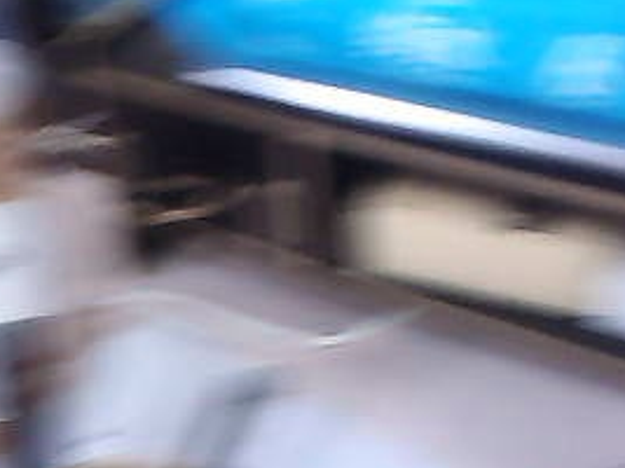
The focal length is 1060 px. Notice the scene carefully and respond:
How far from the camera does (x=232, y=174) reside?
41.4cm

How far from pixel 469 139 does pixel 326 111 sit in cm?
5.3

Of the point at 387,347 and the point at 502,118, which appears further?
the point at 387,347

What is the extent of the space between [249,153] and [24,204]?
9.1 cm

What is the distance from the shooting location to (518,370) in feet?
1.396

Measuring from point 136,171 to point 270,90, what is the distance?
0.275 feet

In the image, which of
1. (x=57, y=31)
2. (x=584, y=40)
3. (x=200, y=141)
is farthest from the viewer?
(x=57, y=31)

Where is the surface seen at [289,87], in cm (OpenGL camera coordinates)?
(-0.9, 5.3, -38.6)

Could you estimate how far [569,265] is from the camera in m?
0.371

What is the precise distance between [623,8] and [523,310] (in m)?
0.120

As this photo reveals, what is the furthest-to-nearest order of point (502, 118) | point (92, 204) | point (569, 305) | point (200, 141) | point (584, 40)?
point (92, 204) → point (200, 141) → point (569, 305) → point (502, 118) → point (584, 40)

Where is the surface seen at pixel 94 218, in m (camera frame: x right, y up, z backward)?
(-0.113, 0.008, -0.546)

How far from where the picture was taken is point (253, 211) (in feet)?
1.381

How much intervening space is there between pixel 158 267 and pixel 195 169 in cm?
9.3

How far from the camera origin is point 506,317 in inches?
15.39

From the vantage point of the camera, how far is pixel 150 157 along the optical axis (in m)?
0.434

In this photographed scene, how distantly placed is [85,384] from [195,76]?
0.138 meters

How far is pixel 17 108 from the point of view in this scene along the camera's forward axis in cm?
34.5

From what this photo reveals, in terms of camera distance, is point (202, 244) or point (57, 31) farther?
point (57, 31)

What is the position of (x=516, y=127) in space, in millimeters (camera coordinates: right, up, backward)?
(66, 35, -348)

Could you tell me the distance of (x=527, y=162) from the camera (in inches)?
13.60

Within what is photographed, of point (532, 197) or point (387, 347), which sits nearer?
point (532, 197)

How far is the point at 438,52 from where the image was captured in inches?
13.73
